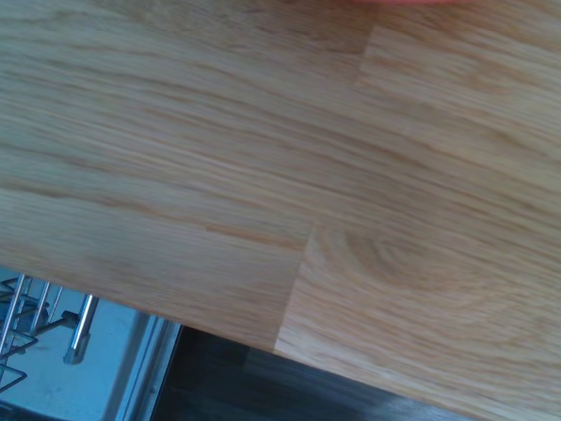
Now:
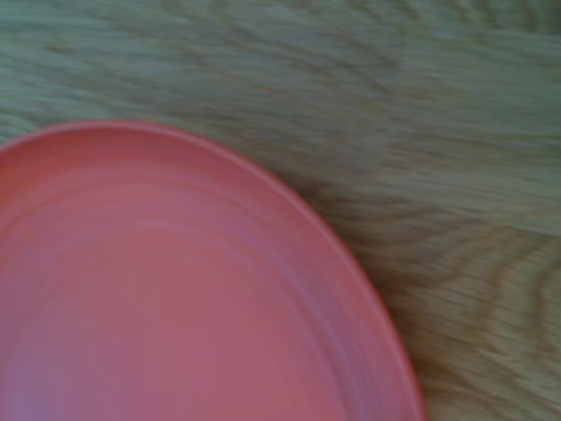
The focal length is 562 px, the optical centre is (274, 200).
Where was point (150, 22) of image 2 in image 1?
out of view
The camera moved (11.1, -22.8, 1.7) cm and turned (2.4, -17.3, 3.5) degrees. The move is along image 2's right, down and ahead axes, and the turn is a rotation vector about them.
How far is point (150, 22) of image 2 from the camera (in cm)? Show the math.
In image 1: out of view, so can't triangulate
Estimated depth ≈ 18.5 cm
